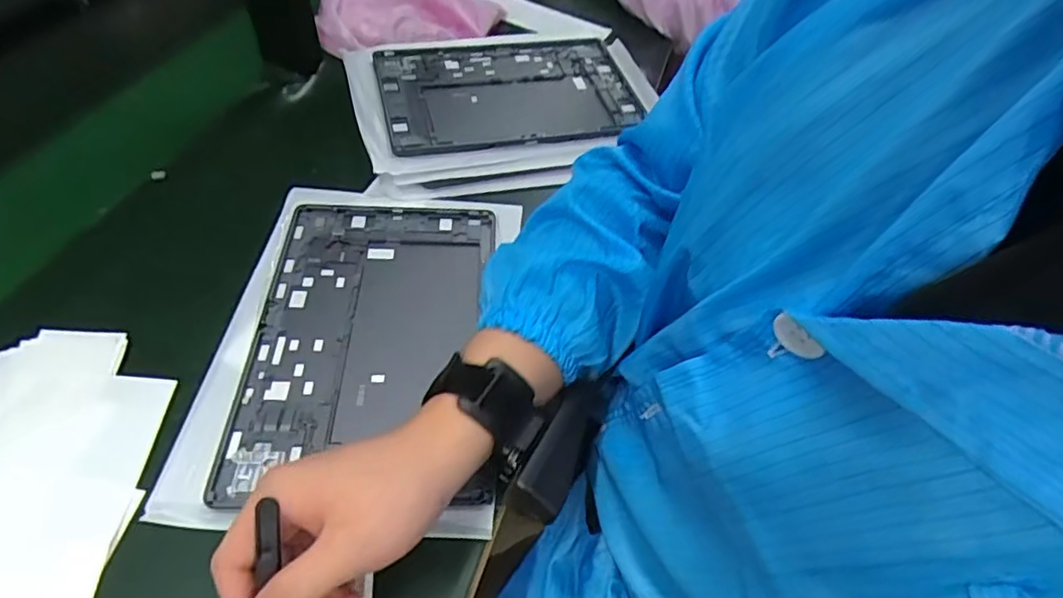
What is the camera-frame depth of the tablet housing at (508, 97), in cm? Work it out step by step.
Opposite edges: (382, 107), (630, 83)
Physical size across the view ~ 26.0 cm
Size in pixels = sqrt((630 - 382)**2 + (107 - 83)**2) = 249 px
Focal length ~ 590 px
Distance from the camera = focal length * physical size / size in pixels = 590 * 26.0 / 249 = 61.6 cm
